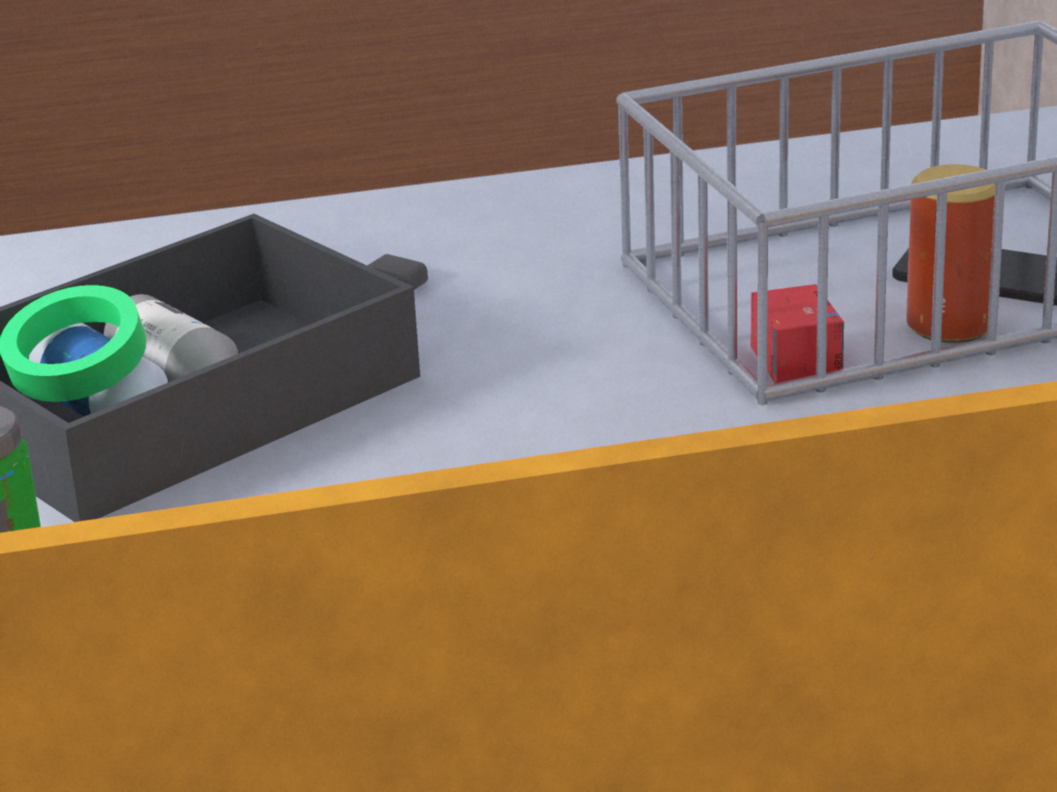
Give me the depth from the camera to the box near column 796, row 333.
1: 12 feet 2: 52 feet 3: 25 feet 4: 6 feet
4
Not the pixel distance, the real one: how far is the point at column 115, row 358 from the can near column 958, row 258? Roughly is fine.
2 feet
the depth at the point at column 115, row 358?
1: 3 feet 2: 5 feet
2
